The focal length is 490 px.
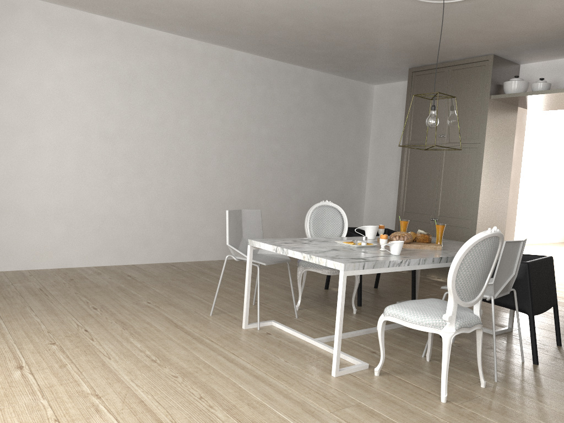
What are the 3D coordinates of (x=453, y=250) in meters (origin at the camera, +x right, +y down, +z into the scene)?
(1.15, 0.26, 3.27)

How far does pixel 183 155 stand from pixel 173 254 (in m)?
1.07

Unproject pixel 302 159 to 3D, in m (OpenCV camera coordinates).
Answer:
(0.26, -0.66, 6.19)

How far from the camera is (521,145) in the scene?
5.50 meters

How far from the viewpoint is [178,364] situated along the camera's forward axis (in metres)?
2.50

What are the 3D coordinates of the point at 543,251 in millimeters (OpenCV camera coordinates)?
(4701, 728, 8787)

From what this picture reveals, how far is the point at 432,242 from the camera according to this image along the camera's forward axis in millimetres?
3690

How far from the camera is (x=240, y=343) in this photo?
9.40 ft

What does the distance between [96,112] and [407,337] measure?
3.43 metres

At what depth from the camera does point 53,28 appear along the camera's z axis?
4329 millimetres

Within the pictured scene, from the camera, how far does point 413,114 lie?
5.69 meters

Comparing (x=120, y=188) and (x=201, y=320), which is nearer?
(x=201, y=320)

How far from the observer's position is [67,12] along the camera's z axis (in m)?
4.39

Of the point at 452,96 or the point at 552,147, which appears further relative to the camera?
the point at 552,147

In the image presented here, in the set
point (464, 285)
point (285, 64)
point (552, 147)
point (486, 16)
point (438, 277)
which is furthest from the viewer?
point (552, 147)

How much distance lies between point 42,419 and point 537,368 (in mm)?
2563

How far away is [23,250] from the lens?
4.36 m

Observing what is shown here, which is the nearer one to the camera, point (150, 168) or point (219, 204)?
point (150, 168)

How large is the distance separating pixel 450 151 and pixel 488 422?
12.1 ft

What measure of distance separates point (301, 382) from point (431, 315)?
0.71 metres

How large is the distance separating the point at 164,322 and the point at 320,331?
3.34 feet

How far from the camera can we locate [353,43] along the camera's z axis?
4.86m

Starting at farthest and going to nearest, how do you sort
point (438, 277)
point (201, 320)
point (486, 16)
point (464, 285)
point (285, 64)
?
point (285, 64)
point (438, 277)
point (486, 16)
point (201, 320)
point (464, 285)
